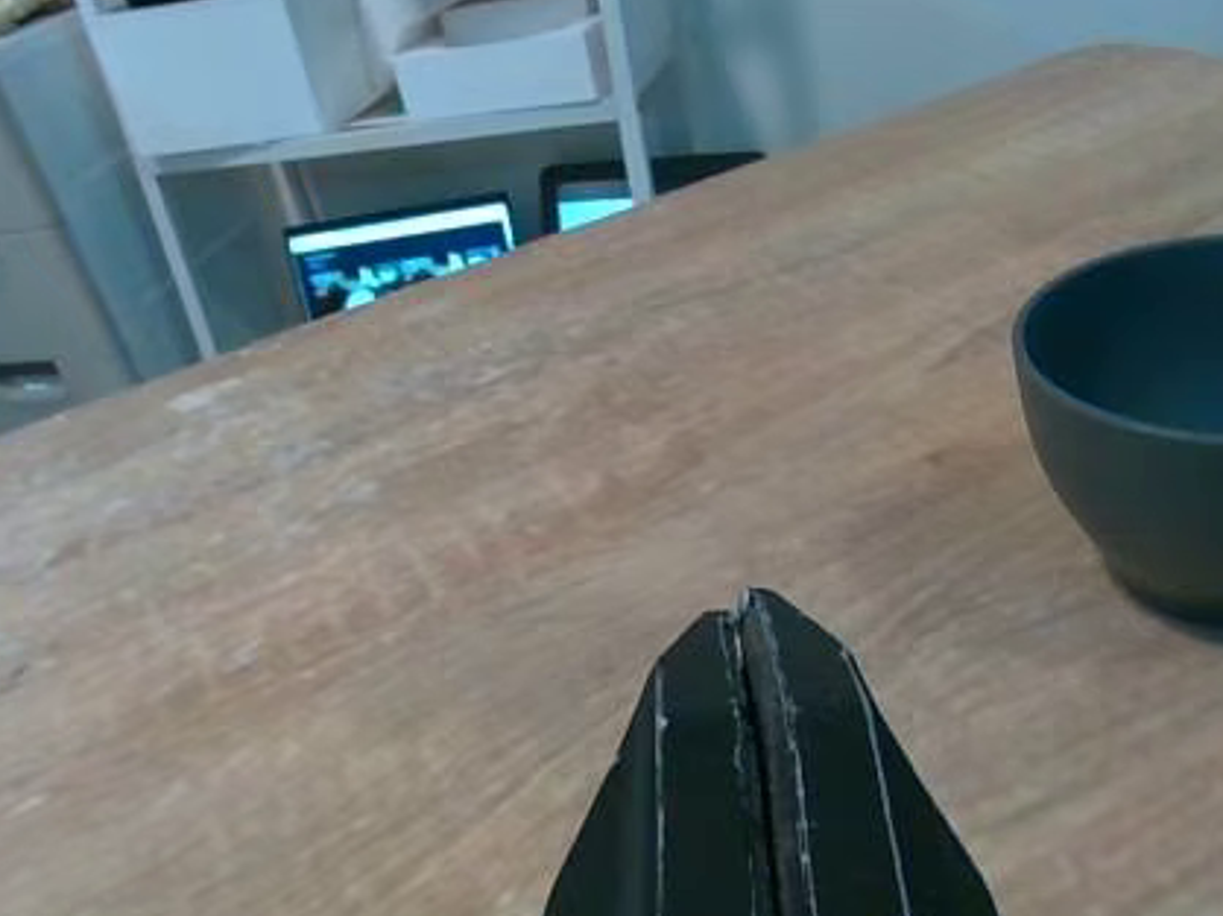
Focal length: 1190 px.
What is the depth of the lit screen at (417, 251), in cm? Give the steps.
Real span ≈ 26.5 cm
Edges: (294, 274), (515, 234)
Span in the image = √((515 - 294)² + (274 - 234)²) = 225 px
Depth = focal length · real span / span in the image = 1190 · 26.5 / 225 = 140.2 cm
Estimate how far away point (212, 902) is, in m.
0.255
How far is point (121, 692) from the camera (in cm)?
32.6
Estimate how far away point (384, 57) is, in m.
1.167
